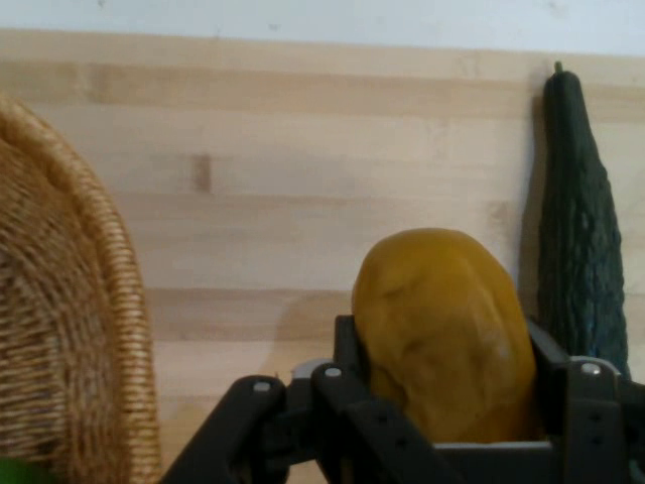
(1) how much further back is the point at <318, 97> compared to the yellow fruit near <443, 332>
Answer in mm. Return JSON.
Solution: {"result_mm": 163}
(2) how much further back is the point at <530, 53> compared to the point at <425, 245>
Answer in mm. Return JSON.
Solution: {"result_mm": 170}
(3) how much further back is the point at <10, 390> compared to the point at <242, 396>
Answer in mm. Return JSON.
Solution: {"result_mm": 118}
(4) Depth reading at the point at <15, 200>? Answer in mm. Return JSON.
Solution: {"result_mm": 246}
